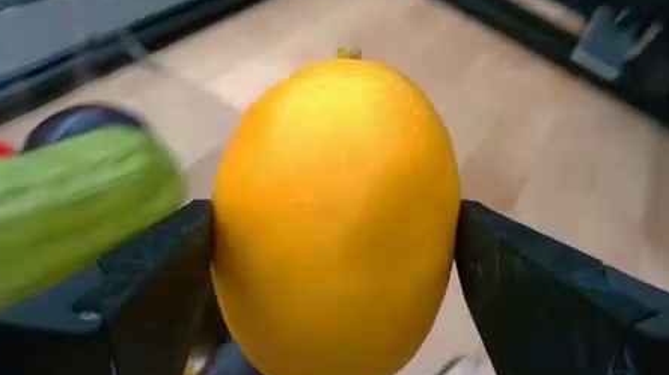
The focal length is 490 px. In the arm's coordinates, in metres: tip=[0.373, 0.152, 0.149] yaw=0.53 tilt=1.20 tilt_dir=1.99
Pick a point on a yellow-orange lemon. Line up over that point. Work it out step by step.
Yellow-orange lemon: at (338, 195)
Spot straight below the gripper: (338, 222)
Error right in the image ≈ -0.008 m
Error up in the image ≈ -0.012 m, after correcting for the viewing angle (in raw pixels, the point is above the landing spot)
Image right, in the arm's axes = (cos(yaw), sin(yaw)) = (cos(0.53), sin(0.53)) = (0.863, 0.506)
Image up, in the arm's axes = (-sin(yaw), cos(yaw)) = (-0.506, 0.863)
Move = error right * image right + error up * image up = -0.008 * (0.863, 0.506) + (-0.012) * (-0.506, 0.863) = (-0.001, -0.014) m
Target = tip + move = (0.373, 0.152) + (-0.001, -0.014) = (0.372, 0.138) m
Length of the move = sqrt((-0.001)^2 + (-0.014)^2) = 0.014 m
Lined up before the move (within 0.02 m)? 0.014 < 0.02, so yes
